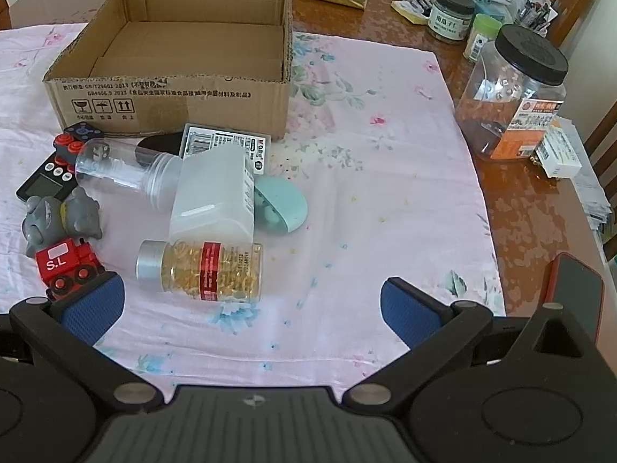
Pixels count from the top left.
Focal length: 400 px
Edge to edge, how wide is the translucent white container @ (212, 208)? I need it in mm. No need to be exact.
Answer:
approximately 62 mm
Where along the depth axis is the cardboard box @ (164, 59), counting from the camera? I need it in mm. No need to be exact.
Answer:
approximately 488 mm
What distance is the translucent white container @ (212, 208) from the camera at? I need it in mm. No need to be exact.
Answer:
approximately 301 mm
